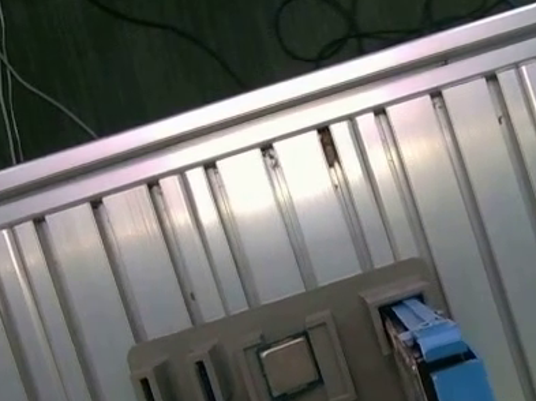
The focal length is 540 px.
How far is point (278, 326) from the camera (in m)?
0.354
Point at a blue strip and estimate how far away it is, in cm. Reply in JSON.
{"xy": [452, 382], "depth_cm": 20.6}
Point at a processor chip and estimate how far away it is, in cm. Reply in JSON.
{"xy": [288, 367], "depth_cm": 34.7}
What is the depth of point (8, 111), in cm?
118.2
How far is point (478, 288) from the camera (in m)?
0.368
